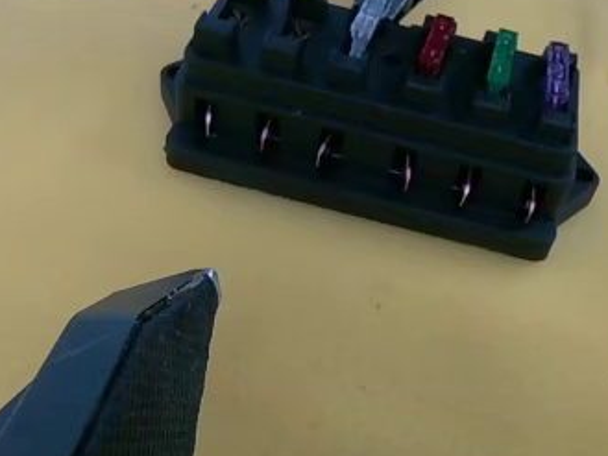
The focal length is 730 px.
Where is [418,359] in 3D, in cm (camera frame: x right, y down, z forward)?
(2.5, 2.9, 15.7)

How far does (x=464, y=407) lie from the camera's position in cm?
14.9

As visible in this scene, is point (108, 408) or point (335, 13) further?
point (335, 13)

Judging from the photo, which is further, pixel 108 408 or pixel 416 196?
pixel 416 196

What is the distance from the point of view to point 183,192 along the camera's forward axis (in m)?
0.182

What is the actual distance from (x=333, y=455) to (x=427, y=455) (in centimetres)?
1.9

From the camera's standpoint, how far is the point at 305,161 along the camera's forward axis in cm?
17.9

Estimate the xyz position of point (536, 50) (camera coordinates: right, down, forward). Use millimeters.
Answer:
(73, -56, 224)

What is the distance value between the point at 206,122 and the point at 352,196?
4.0 cm

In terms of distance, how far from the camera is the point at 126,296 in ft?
0.292

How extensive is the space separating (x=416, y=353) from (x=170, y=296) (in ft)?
0.268

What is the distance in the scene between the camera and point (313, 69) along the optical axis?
0.171 m

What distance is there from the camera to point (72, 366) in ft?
0.234

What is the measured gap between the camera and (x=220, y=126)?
7.05 inches

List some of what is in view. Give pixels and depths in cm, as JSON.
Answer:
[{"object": "fuse box", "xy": [376, 119], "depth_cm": 17.0}]

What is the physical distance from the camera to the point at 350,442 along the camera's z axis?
0.141 meters
